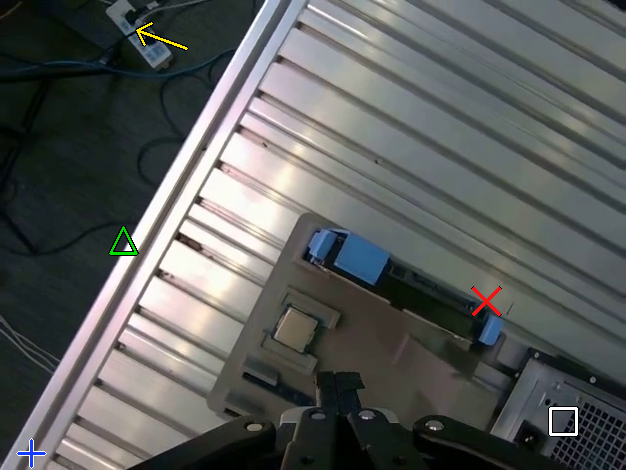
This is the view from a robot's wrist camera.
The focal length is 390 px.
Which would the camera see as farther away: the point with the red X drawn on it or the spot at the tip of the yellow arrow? The spot at the tip of the yellow arrow lies farther out.
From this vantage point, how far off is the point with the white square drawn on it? The point with the white square drawn on it sits about 0.317 m away.
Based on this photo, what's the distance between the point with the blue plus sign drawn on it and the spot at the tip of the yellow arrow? About 1.200 m.
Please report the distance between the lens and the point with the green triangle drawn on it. Depth: 1.191 m.
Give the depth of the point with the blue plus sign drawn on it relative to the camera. Maybe 0.365 m.
